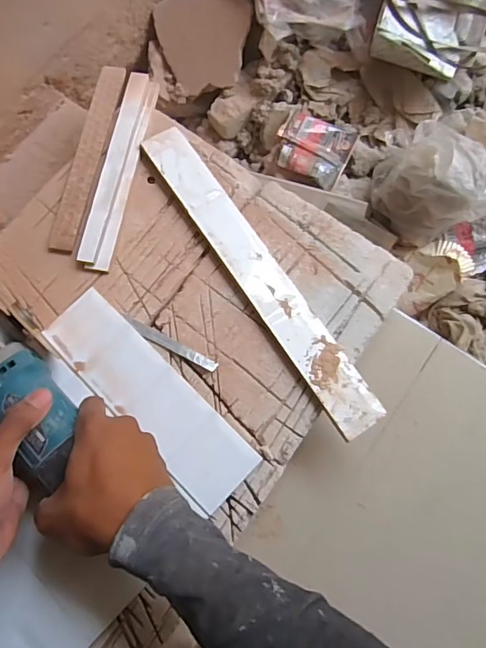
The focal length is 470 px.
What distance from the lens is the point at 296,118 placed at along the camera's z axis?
2.232 feet

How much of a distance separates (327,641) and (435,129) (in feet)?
1.907

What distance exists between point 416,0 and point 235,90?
0.854 feet

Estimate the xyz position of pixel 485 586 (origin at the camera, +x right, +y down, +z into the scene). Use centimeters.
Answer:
(24.9, 26.9, 48.6)

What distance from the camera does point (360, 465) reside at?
526mm

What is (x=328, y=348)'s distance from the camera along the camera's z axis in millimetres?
480

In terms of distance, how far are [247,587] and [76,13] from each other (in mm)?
673

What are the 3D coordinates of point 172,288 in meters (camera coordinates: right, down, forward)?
(-0.076, -0.038, 0.511)

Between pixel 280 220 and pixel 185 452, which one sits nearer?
pixel 185 452

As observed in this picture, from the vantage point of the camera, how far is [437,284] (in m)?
0.610

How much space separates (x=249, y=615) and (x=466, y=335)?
44.4 cm

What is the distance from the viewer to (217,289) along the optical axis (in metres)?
0.507

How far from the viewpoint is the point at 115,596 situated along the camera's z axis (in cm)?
42.0

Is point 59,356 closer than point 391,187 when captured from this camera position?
Yes

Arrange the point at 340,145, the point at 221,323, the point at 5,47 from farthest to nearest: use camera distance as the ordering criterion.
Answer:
the point at 340,145
the point at 5,47
the point at 221,323

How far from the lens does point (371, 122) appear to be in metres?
0.693

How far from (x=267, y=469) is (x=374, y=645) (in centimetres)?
18.1

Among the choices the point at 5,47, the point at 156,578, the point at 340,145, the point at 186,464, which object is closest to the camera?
the point at 156,578

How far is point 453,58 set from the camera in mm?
624

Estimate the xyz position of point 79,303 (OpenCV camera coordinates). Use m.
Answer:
(-0.170, -0.022, 0.492)

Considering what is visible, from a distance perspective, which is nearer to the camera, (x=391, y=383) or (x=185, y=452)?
(x=185, y=452)

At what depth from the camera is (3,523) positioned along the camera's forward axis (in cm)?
36.2

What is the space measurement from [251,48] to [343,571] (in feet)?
2.251
